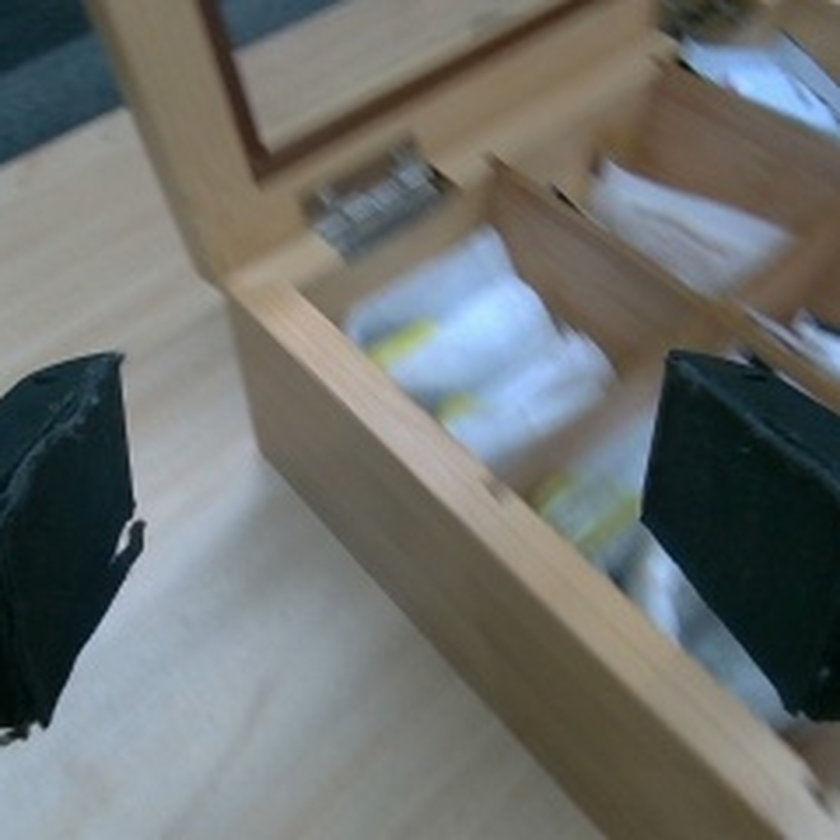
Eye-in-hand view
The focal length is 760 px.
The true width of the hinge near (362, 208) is 0.017 m.
